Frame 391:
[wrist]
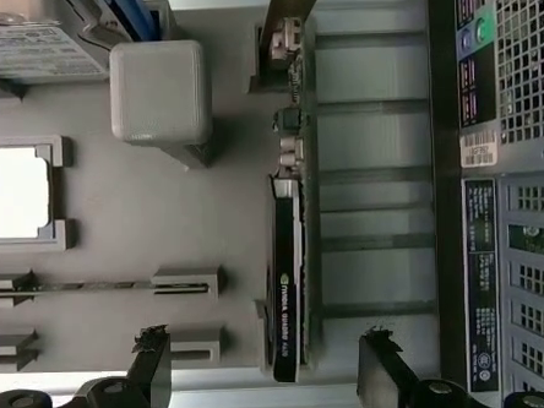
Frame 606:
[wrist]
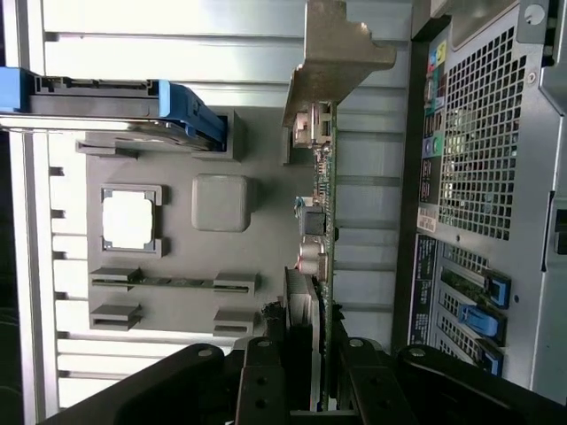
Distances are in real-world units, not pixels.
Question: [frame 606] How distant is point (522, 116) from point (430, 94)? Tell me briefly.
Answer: About 12.0 centimeters apart.

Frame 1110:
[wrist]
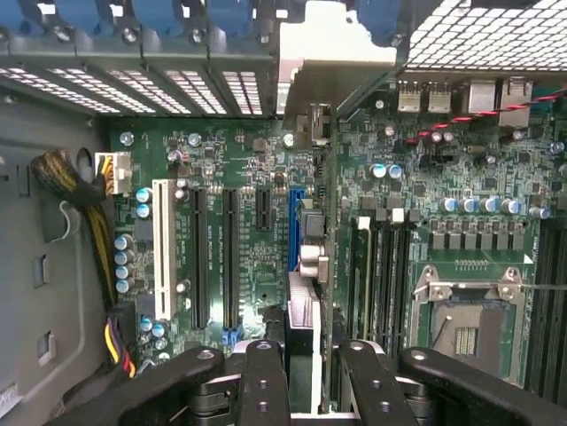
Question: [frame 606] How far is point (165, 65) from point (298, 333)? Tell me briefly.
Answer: About 28.0 centimeters.

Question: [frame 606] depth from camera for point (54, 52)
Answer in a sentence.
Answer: The camera is 31.3 centimeters from point (54, 52).

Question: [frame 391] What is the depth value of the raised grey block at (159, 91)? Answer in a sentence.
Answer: I'd say 13.7 centimeters.

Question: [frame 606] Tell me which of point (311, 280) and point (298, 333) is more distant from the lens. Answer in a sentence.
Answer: Point (311, 280) lies farther out.

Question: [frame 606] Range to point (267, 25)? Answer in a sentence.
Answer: That's 30.2 centimeters.

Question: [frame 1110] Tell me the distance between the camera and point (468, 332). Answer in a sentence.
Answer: The depth is 23.1 centimeters.

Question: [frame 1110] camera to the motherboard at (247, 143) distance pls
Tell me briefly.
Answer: Estimated at 21.4 centimeters.

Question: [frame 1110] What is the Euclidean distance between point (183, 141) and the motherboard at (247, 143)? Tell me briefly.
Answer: About 4.0 centimeters, straight-line.

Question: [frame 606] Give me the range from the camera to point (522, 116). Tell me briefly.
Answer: 16.6 centimeters, roughly.

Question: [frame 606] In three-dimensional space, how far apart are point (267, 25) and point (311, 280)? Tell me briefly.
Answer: Roughly 25.1 centimeters.

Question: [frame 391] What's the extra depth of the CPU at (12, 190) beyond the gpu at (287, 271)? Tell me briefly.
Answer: 4.8 centimeters, approximately.

